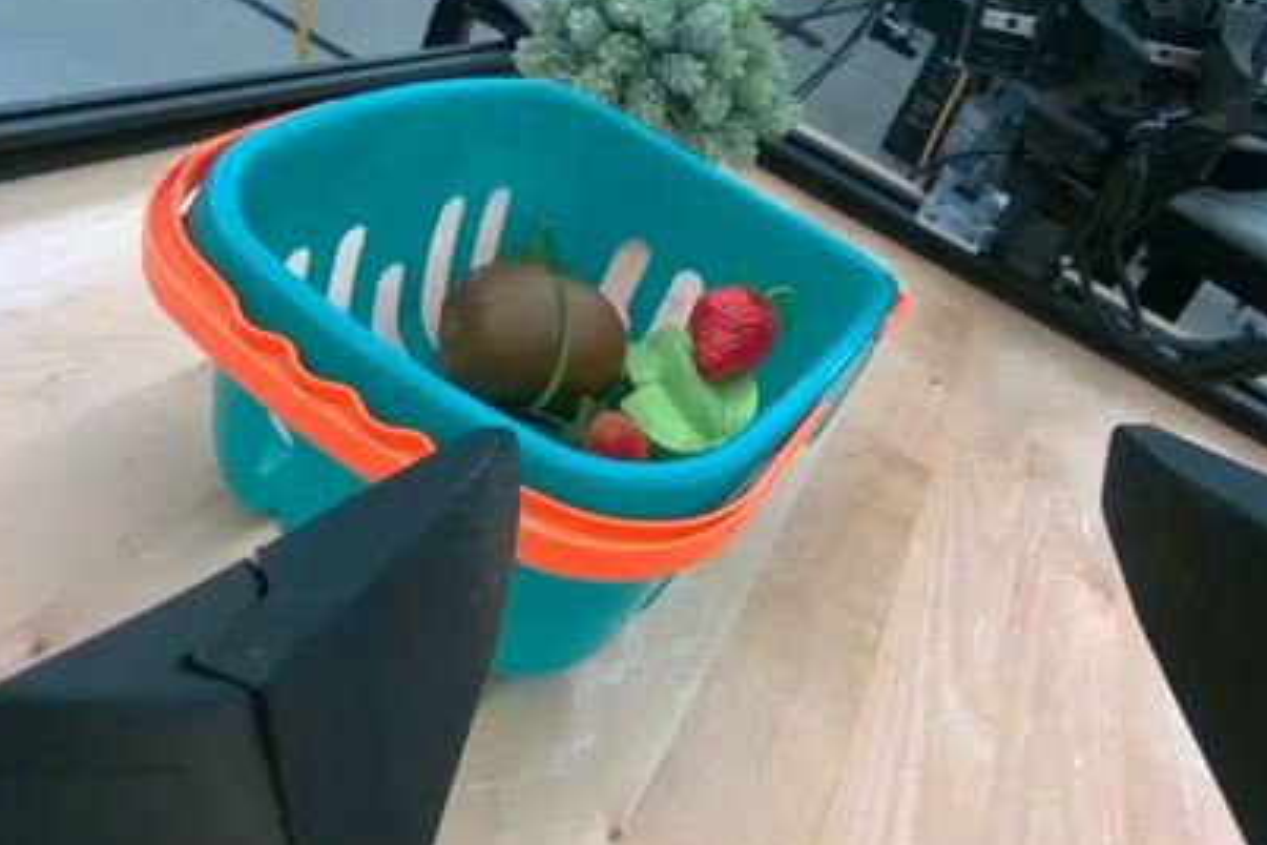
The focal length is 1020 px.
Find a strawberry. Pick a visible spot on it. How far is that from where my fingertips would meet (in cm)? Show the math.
Where the fingertips would meet: pixel (824, 481), depth ≈ 11.0 cm
Strawberry: pixel (732, 326), depth ≈ 35.9 cm
Ahead = object depth - fingertip depth = 35.9 - 11.0 = 24.9 cm
Right of the fingertips ≈ -0.9 cm
Down from the fingertips ≈ -1.1 cm
Total distance = √(ahead² + right² + down²) = √(24.9² + (-0.9)² + (-1.1)²) = 24.9 cm
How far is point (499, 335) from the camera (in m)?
0.346
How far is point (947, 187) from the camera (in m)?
0.811
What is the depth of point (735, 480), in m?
0.226
